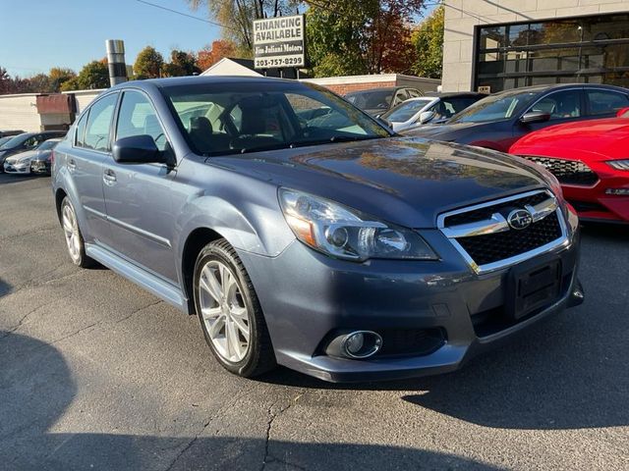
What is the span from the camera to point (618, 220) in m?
4.82

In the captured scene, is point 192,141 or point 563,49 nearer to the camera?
point 192,141

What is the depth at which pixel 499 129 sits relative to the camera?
6.71 meters

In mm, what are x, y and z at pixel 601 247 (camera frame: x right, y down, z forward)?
(2567, 110, 4938)

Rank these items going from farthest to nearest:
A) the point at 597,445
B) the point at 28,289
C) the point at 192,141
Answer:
the point at 28,289
the point at 192,141
the point at 597,445

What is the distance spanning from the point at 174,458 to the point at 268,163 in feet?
5.15

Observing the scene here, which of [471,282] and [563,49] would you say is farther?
[563,49]

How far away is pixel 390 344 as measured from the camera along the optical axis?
8.15 feet

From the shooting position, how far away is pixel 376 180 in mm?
2760

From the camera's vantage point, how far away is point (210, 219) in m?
2.93

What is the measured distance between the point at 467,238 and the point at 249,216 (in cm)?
104

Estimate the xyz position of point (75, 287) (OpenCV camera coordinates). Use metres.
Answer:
(-2.11, 0.45, 4.87)

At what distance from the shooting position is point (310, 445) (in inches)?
97.0

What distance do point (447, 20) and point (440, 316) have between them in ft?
57.0

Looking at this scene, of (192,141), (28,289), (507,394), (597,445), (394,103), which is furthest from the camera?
(394,103)

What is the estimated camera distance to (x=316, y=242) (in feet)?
8.07

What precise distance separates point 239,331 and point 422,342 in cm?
101

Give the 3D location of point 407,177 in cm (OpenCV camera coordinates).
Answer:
(47, -30, 280)

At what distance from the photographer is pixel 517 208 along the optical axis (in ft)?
8.96

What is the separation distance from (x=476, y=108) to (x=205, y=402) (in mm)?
6093

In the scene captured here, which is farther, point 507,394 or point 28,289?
point 28,289

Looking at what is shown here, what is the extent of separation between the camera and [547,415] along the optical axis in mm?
2553

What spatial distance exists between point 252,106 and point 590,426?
9.15ft
